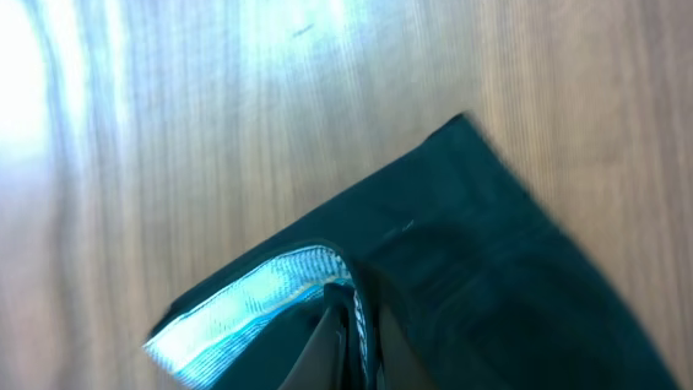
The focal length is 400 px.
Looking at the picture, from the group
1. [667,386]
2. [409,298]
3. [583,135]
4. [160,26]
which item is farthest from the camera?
[667,386]

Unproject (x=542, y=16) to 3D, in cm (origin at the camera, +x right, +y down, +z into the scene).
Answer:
(12.6, -11.5, 24.6)

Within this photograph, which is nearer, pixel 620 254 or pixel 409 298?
pixel 409 298

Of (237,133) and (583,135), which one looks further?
(583,135)

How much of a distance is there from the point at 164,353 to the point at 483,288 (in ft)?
0.61

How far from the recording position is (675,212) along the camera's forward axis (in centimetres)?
27.6

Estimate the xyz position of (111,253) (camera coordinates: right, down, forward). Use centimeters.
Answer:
(-12.2, 3.0, 21.1)

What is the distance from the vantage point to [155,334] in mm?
217

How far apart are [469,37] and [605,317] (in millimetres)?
209

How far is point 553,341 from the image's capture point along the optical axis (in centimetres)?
25.8

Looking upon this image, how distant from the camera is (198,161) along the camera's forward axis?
0.707ft

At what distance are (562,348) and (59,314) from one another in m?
0.30

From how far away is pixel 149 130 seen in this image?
21.0 cm

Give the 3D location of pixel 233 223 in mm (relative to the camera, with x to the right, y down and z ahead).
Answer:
(-61, 16, 221)

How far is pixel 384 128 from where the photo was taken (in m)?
0.23

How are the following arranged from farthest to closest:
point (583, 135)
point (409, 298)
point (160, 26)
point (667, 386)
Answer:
point (667, 386), point (583, 135), point (409, 298), point (160, 26)

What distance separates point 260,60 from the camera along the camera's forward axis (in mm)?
217

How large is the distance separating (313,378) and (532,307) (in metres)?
0.23

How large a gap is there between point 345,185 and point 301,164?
28 mm

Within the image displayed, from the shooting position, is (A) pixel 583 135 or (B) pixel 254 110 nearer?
(B) pixel 254 110

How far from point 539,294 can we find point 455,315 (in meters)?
0.06

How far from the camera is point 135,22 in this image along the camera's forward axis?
8.07 inches

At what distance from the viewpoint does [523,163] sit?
0.25m
